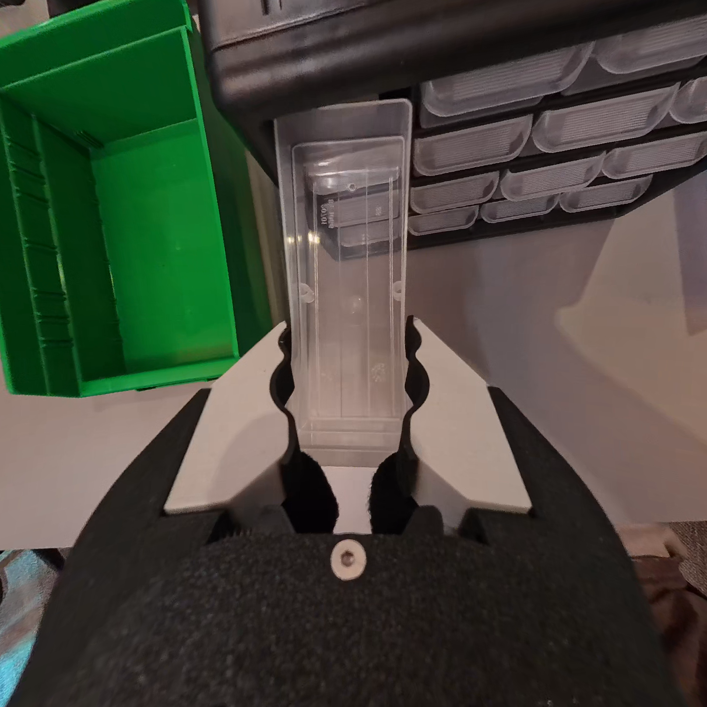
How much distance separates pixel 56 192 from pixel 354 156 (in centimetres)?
36.0

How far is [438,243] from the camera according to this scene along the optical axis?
0.279 metres

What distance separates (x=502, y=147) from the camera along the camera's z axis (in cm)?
15.0

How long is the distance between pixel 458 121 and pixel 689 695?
0.504 meters

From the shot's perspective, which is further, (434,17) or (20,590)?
(20,590)

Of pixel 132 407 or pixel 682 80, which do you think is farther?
pixel 132 407

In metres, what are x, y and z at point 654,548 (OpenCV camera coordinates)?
(0.343, 0.222, 0.338)

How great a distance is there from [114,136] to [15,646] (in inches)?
78.87

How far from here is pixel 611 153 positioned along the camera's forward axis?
176 millimetres

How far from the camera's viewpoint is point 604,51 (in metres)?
0.101

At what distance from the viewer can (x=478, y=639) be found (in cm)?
4.1

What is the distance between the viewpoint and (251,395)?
90 millimetres

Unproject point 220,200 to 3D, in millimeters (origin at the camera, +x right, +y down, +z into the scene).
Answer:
(-101, -116, 225)

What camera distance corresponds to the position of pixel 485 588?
46 millimetres

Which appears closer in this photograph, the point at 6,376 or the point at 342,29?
the point at 342,29

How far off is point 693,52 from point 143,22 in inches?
13.77

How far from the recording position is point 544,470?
6.9 cm

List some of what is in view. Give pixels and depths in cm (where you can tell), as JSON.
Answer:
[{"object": "empty green bin", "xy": [115, 214], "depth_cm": 34.0}, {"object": "black cabinet", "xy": [382, 57], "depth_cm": 9.2}, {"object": "clear plastic drawer", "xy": [346, 267]}, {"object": "white table", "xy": [516, 344], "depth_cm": 28.7}]
